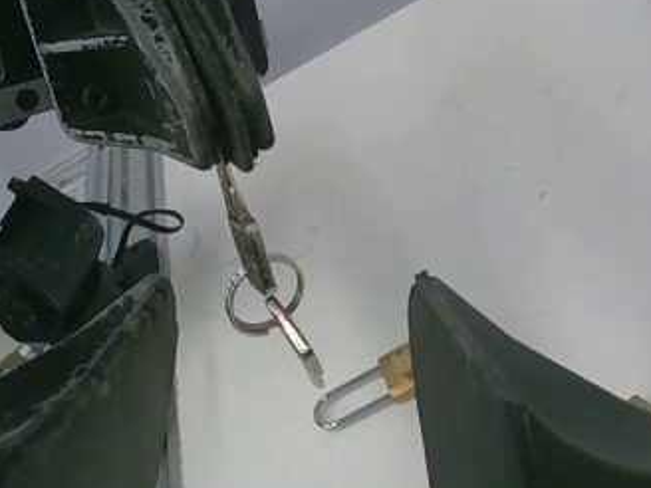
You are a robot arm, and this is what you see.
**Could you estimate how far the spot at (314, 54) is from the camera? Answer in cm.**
around 80.6 centimetres

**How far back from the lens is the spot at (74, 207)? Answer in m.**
around 0.507 metres

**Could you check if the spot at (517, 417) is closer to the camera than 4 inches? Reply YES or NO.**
YES

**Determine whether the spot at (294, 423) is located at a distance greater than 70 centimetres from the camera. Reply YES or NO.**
NO

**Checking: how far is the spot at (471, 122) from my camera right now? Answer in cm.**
around 55.2 centimetres

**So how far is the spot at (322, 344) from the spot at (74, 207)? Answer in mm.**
around 187 millimetres

